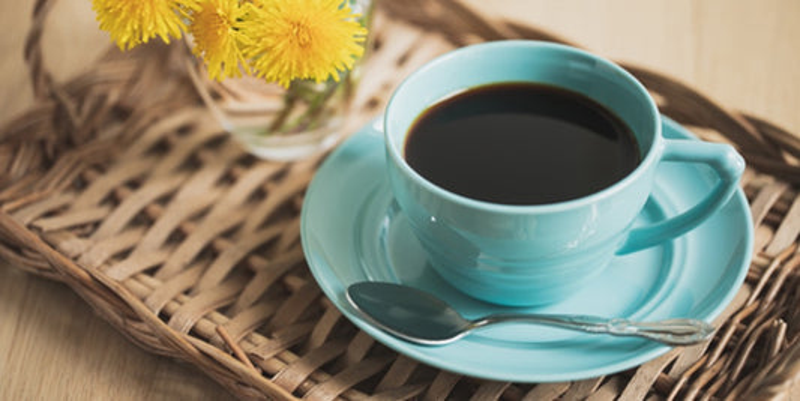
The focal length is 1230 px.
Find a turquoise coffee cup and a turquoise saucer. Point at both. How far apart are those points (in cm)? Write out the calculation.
Turquoise coffee cup: at (556, 227), depth: about 39.9 cm
Turquoise saucer: at (517, 349), depth: about 41.7 cm
Gap in the image plane: about 4.3 cm
Depth gap = 41.7 - 39.9 = 1.8 cm
Distance = sqrt(gap in the image plane^2 + depth gap^2) = sqrt(4.3^2 + 1.8^2) = 4.7 cm
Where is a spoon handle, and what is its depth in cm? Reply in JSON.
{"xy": [616, 326], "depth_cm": 40.9}
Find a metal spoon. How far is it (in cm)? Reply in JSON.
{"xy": [452, 326], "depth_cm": 41.9}
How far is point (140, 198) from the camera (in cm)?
51.5
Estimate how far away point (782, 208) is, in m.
0.482
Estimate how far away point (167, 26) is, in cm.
43.9
